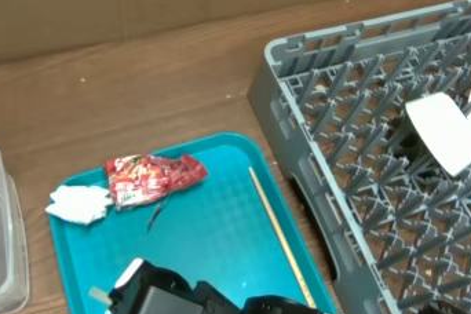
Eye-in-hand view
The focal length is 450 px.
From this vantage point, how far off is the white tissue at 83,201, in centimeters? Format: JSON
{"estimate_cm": 56.8}

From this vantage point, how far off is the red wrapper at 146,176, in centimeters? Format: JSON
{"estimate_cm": 60.1}

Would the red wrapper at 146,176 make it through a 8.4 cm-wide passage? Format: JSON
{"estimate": true}

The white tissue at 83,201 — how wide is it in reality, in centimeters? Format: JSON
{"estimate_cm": 4.8}

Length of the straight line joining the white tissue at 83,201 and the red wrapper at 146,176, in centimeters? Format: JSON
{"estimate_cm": 8.8}

